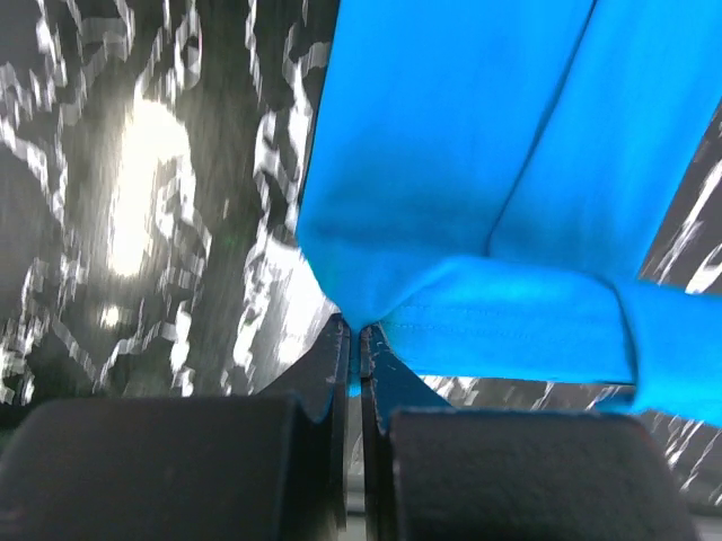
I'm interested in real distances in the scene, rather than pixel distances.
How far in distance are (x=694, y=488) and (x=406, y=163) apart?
0.205m

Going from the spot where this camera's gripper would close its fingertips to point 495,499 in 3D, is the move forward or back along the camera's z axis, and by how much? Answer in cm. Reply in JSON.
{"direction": "back", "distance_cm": 11.4}

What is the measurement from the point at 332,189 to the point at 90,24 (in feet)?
0.402

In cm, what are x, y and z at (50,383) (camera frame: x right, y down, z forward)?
(-16.2, 5.7, 22.5)

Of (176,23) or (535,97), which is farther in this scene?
(535,97)

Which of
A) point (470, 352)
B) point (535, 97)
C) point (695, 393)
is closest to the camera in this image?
point (470, 352)

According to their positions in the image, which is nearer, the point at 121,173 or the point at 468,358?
the point at 468,358

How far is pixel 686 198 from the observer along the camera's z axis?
0.272m

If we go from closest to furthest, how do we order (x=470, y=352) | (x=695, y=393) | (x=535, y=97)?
1. (x=470, y=352)
2. (x=695, y=393)
3. (x=535, y=97)

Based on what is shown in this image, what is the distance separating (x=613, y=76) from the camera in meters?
0.226

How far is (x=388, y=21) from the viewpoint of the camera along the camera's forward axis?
7.91 inches

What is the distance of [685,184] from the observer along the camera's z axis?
0.269 meters

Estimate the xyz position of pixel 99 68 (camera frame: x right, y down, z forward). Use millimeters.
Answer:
(-113, -89, 187)

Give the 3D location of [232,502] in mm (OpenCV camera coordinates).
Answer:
(-12, 20, 39)

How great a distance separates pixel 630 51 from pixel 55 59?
0.271 meters

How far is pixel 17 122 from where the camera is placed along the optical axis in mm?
187

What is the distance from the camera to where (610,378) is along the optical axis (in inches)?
7.23

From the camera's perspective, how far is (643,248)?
0.879 ft

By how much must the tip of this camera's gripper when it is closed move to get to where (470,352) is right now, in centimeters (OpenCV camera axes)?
(4.2, 1.0, 1.5)

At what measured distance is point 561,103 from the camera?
22.5 centimetres

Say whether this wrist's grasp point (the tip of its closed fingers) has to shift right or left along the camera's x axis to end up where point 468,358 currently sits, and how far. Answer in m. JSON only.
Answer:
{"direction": "right", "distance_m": 0.042}

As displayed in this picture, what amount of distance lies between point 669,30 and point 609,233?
10.8 centimetres

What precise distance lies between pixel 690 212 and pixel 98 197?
0.339m

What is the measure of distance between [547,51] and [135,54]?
0.193 metres

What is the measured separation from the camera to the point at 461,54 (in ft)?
0.692

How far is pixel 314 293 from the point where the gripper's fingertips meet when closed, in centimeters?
9.5

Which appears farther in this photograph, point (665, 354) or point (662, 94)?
point (662, 94)
